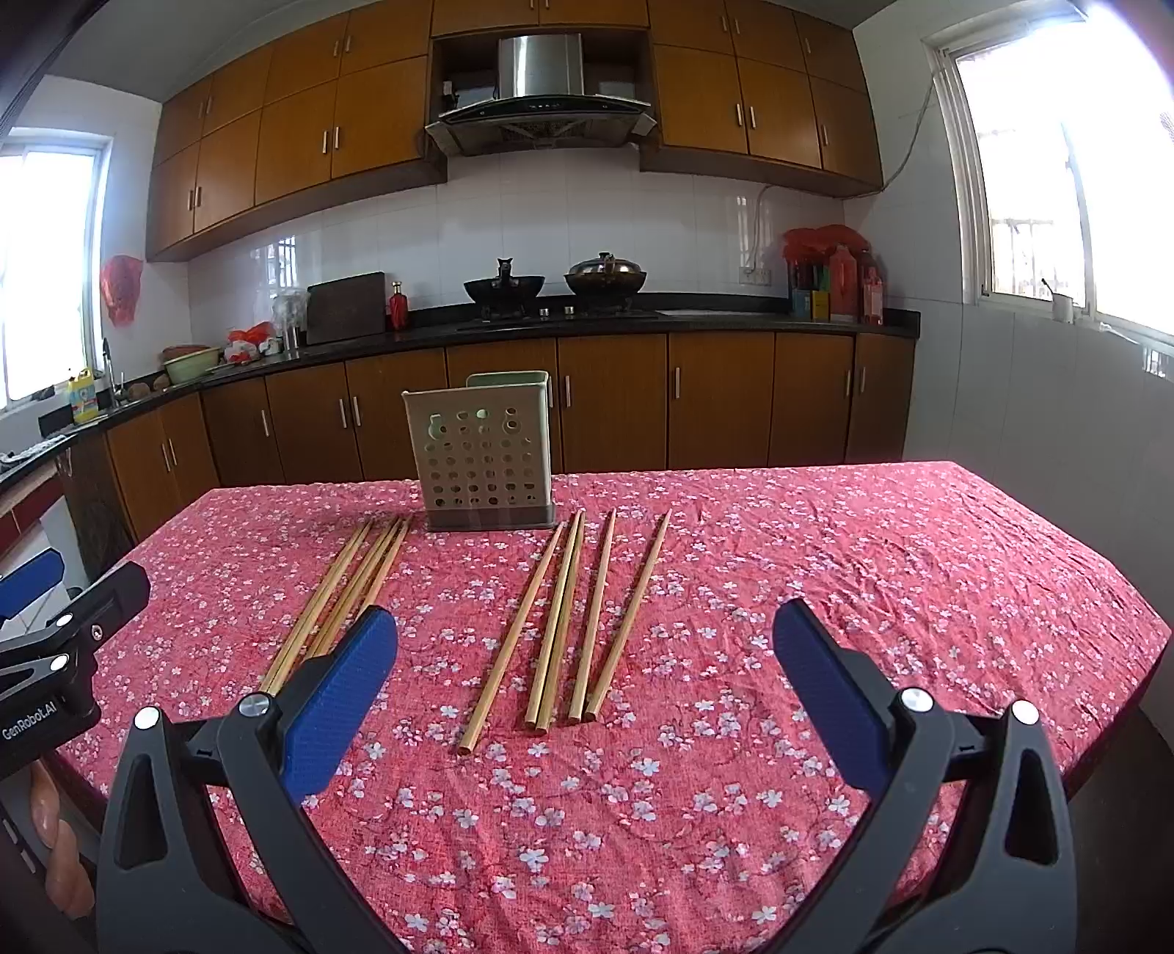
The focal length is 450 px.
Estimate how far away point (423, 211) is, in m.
1.687
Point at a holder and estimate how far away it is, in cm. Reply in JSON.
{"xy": [481, 456], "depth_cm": 40.1}
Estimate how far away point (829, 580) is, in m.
0.322
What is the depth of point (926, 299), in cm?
139.1
